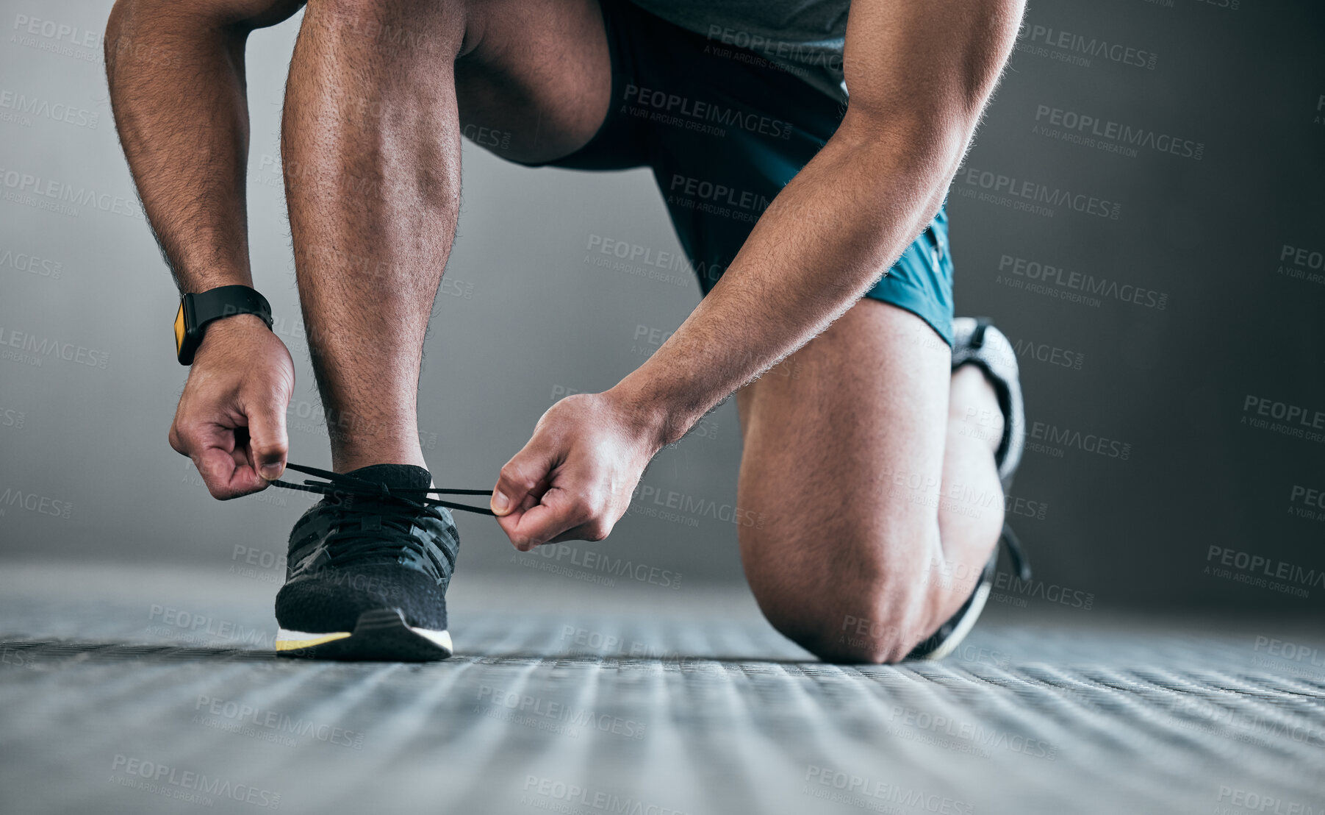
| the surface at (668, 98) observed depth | 42.6 inches |
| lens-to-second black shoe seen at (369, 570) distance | 27.0 inches |
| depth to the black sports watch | 28.9 inches |
